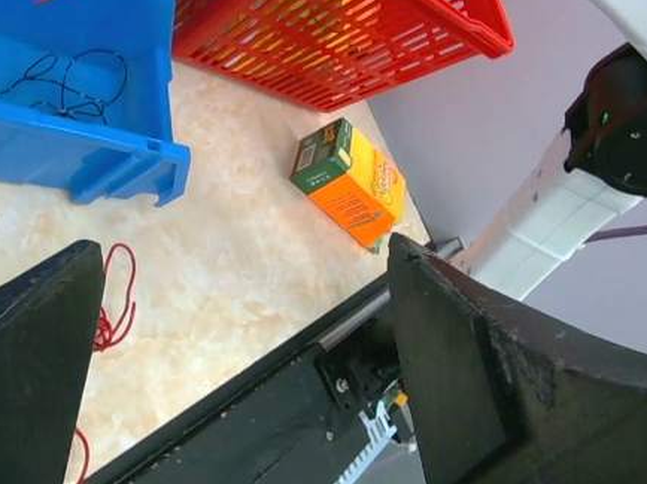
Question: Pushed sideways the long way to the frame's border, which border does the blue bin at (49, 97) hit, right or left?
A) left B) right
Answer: B) right

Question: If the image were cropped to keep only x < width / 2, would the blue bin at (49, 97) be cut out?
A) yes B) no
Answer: B) no

